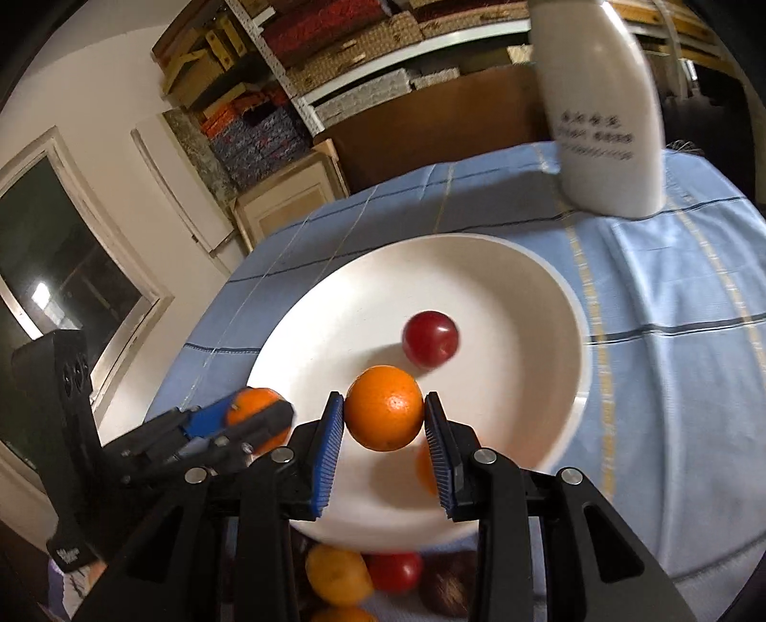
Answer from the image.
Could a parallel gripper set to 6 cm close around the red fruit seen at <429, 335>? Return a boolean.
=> True
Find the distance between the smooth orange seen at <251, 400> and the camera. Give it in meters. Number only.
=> 0.164
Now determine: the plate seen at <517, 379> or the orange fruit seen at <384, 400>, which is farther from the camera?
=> plate
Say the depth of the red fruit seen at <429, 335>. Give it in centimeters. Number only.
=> 18.2
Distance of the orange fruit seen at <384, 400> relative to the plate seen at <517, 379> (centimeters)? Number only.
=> 10.4
